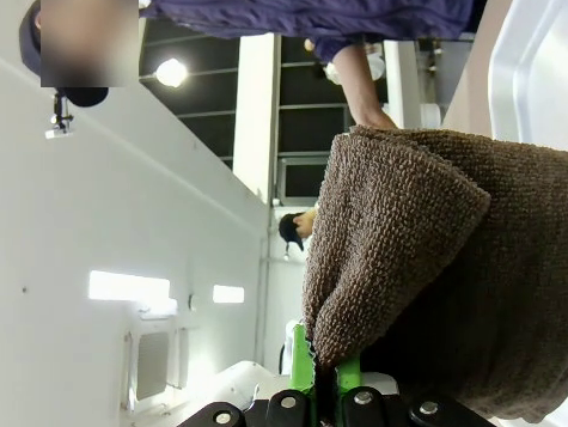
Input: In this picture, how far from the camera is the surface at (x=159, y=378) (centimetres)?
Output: 310.3 centimetres
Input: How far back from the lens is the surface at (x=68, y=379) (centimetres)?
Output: 214.6 centimetres
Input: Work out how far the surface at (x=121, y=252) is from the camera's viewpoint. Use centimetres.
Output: 271.9 centimetres
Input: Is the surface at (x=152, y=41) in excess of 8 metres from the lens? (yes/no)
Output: no
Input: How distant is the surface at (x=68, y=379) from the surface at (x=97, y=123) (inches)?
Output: 60.7 inches
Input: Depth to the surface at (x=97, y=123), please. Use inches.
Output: 97.1 inches
